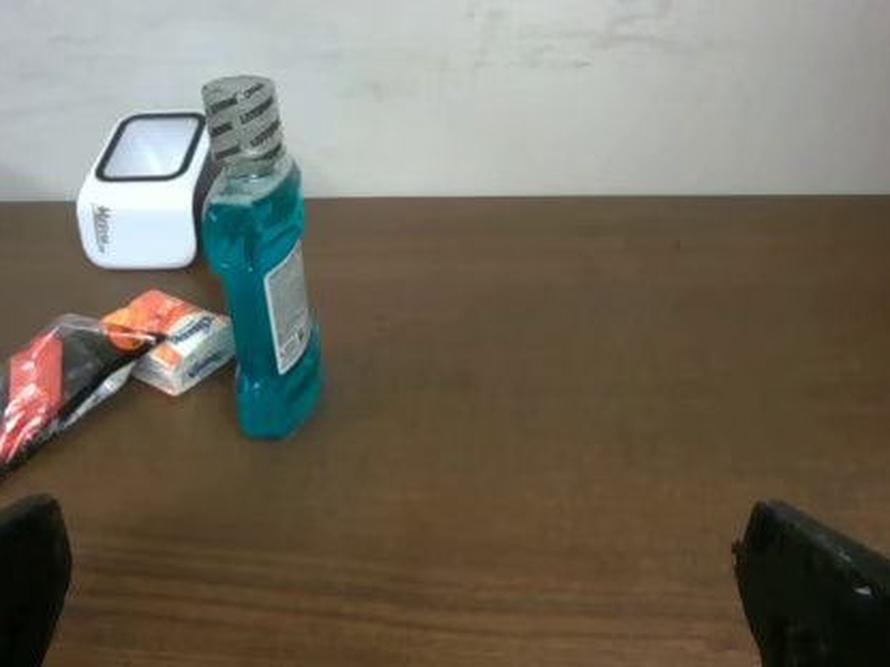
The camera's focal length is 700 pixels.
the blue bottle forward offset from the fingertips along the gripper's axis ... 20.9cm
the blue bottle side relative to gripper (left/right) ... Left
